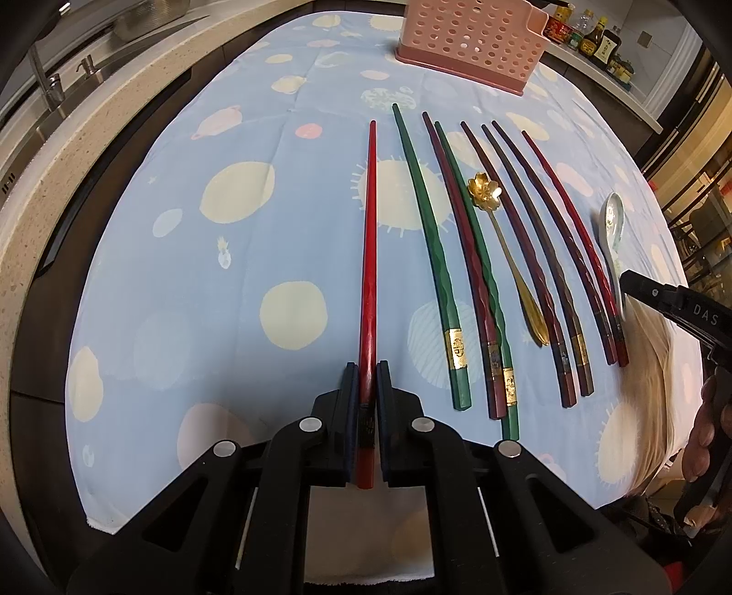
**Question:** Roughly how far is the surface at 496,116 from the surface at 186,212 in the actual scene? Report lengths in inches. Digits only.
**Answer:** 11.6

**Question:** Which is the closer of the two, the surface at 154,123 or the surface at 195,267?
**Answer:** surface at 195,267

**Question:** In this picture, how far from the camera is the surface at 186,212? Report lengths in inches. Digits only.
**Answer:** 5.7

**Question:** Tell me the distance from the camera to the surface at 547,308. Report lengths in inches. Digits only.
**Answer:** 5.7

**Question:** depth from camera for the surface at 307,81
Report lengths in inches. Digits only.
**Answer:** 8.3

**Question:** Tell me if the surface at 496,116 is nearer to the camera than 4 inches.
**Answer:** nope

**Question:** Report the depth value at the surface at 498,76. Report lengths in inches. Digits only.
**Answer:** 9.8

